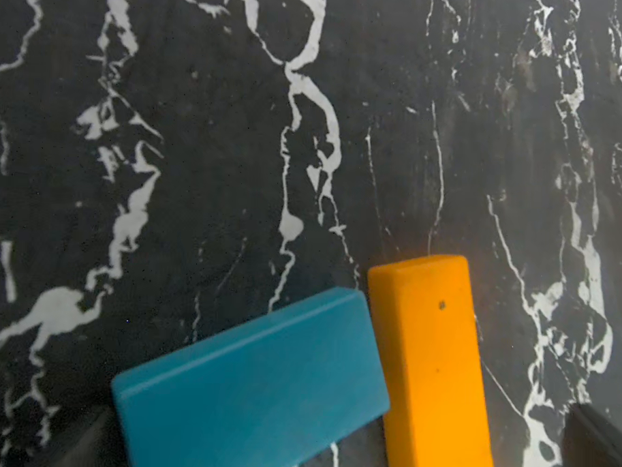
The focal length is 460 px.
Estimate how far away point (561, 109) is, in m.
0.196
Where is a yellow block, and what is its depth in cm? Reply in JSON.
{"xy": [421, 298], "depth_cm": 12.8}
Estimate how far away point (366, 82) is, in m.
0.145
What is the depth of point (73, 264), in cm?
9.9
